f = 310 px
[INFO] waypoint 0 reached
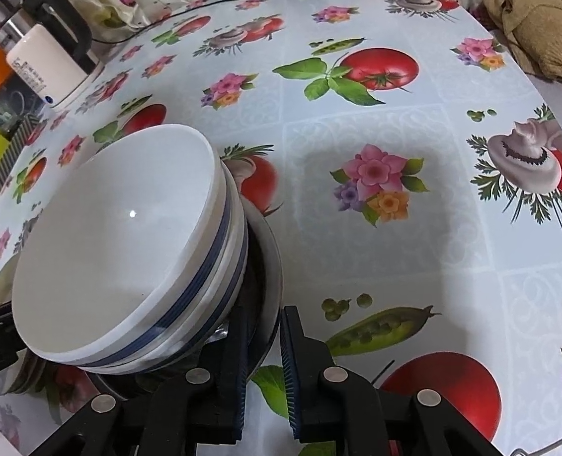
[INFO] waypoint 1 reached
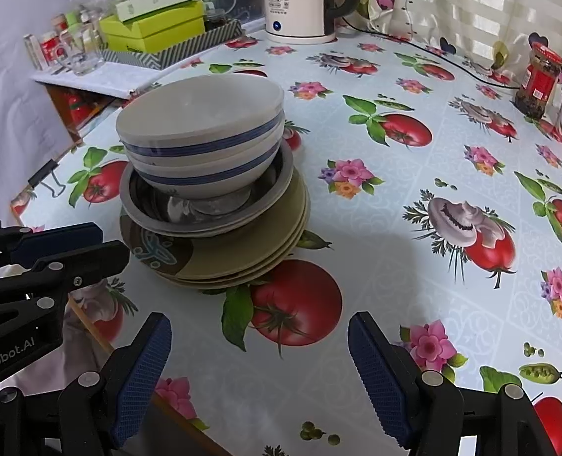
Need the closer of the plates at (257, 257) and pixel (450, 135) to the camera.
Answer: The plates at (257, 257), by the look of it.
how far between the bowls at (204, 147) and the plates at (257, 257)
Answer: Straight line: 8.1 cm.
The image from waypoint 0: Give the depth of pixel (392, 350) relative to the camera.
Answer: It's 13.3 cm away.
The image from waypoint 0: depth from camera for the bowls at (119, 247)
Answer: Estimated at 14.7 cm.
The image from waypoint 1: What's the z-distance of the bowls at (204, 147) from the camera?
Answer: Looks like 15.1 cm.
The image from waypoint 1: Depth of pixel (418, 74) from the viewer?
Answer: 44.6 cm or so.
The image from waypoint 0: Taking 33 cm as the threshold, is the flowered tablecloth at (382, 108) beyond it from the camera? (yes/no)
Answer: No.
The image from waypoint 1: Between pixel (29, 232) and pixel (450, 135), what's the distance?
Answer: About 42.4 cm.
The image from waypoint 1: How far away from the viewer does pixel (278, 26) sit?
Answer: 50.3 cm.
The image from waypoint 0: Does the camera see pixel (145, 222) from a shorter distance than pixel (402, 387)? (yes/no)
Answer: No.
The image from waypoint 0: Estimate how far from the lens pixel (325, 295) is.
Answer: Looks like 15.7 cm.
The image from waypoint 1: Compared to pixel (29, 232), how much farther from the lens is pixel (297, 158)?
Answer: Around 18.3 cm, I think.
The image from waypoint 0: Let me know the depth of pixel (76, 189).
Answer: I'd estimate 13.5 cm.
